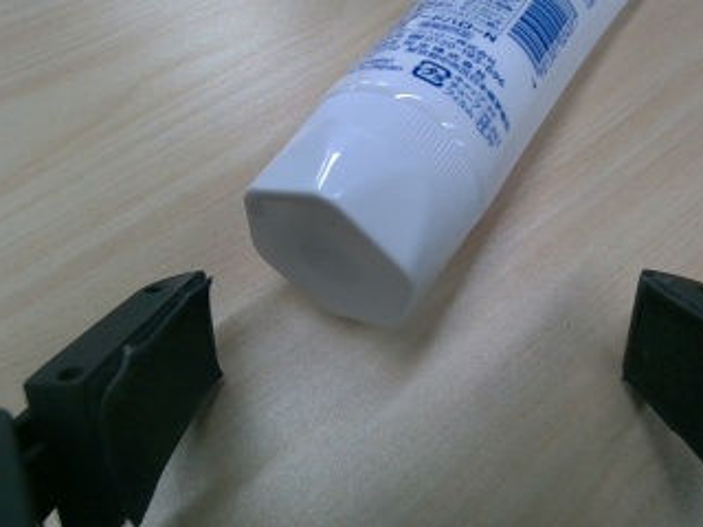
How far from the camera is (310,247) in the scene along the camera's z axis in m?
0.085

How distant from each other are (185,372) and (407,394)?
0.147 feet

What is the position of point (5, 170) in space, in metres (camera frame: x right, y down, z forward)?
(-0.091, -0.025, 0.130)

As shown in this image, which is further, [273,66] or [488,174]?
[273,66]

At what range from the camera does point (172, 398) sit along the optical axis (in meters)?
0.075

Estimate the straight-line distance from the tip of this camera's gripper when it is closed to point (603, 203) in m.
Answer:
0.054

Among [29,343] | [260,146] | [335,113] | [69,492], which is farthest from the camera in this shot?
[260,146]

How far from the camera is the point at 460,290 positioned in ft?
0.358

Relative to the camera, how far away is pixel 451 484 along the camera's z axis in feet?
0.299

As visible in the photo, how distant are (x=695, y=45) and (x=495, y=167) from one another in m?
0.109

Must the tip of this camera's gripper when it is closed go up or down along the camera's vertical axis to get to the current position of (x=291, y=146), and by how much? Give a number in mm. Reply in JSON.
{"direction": "up", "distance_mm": 28}

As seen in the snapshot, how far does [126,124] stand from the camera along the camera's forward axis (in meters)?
0.136

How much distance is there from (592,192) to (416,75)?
0.062 metres

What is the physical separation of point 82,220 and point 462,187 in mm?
95

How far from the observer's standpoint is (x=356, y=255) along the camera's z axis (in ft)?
0.264

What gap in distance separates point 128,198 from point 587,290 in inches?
4.53

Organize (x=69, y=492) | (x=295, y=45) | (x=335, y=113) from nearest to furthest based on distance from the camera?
(x=69, y=492) < (x=335, y=113) < (x=295, y=45)

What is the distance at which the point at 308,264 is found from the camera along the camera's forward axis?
90 mm

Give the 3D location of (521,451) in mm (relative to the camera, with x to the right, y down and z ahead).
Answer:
(34, 37, 93)

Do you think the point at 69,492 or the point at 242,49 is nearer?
the point at 69,492

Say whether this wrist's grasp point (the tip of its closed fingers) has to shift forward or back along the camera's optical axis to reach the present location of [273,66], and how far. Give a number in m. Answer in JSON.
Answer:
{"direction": "forward", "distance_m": 0.033}

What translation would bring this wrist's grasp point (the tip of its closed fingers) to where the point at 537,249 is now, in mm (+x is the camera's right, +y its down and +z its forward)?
(30, -11, 0)

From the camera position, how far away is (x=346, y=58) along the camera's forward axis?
0.484 ft

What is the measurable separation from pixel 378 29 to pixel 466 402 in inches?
4.74

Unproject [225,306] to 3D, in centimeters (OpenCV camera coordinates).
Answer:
(-2.9, 1.0, 11.0)

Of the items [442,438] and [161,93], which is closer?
[442,438]

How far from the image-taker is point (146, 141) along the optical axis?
133mm
